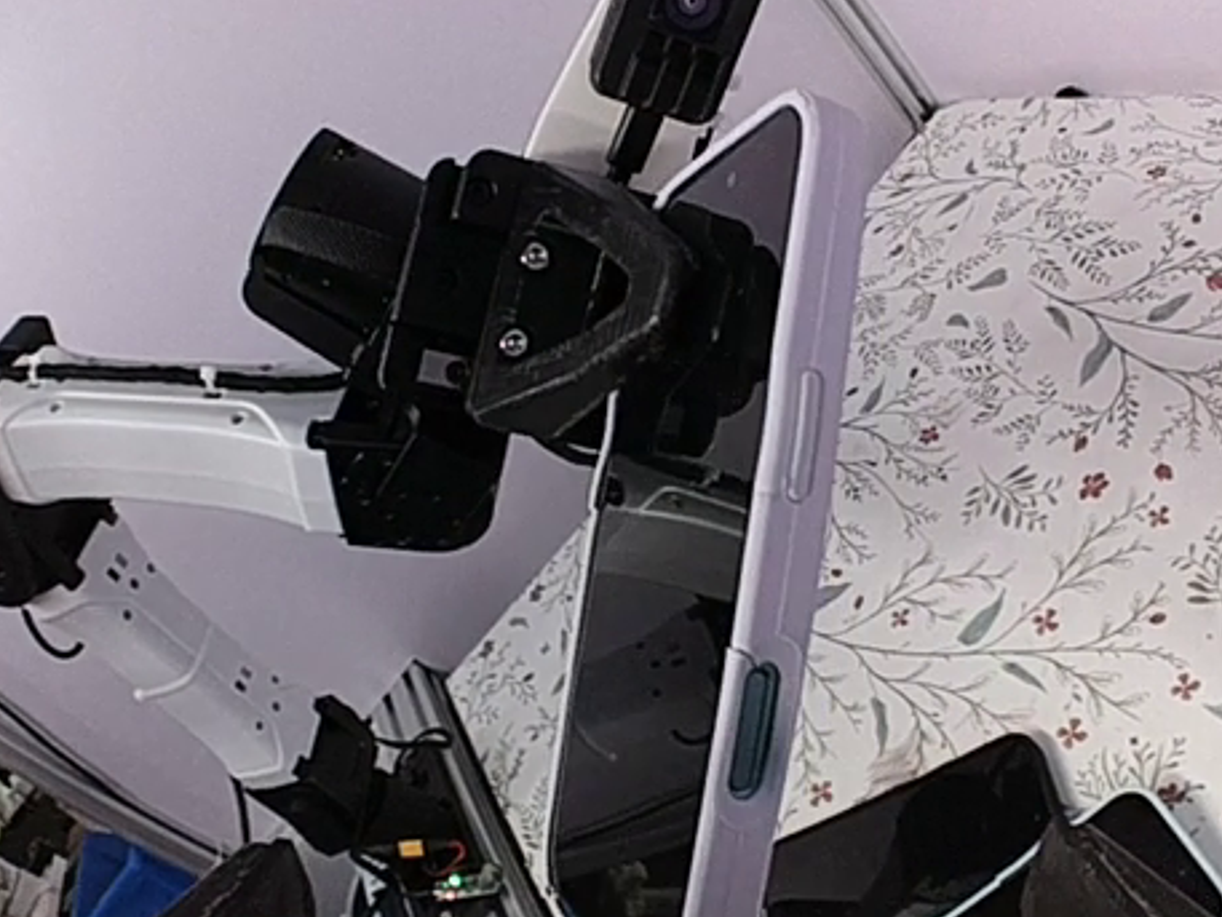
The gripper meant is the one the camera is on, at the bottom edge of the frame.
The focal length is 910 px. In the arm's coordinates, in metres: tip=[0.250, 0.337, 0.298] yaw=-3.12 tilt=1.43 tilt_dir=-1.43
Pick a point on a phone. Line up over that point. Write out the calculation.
Phone: at (902, 859)
Going straight down, the gripper lands: below the image
Gap right in the image ~ -0.089 m
Gap up in the image ~ 0.140 m
Image right, in the arm's axes = (cos(yaw), sin(yaw)) = (cos(-3.12), sin(-3.12)) = (-1.000, -0.022)
Image up, in the arm's axes = (-sin(yaw), cos(yaw)) = (0.022, -1.000)
Move = gap right * image right + gap up * image up = -0.089 * (-1.000, -0.022) + 0.140 * (0.022, -1.000) = (0.092, -0.138) m
Goal = tip + move = (0.250, 0.337) + (0.092, -0.138) = (0.342, 0.199) m
Length of the move = sqrt(0.092**2 + (-0.138)**2) = 0.166 m
Lined up already (within 0.02 m)? 0.166 >= 0.02, so no
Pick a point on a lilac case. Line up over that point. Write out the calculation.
Lilac case: at (819, 266)
Going straight down, the gripper lands: below the image
Gap right in the image ~ 0.045 m
Gap up in the image ~ 0.069 m
Image right, in the arm's axes = (cos(yaw), sin(yaw)) = (cos(-3.12), sin(-3.12)) = (-1.000, -0.022)
Image up, in the arm's axes = (-sin(yaw), cos(yaw)) = (0.022, -1.000)
Move = gap right * image right + gap up * image up = 0.045 * (-1.000, -0.022) + 0.069 * (0.022, -1.000) = (-0.043, -0.070) m
Goal = tip + move = (0.250, 0.337) + (-0.043, -0.070) = (0.207, 0.267) m
Length of the move = sqrt((-0.043)**2 + (-0.070)**2) = 0.082 m
Lined up already (within 0.02 m)? 0.082 >= 0.02, so no
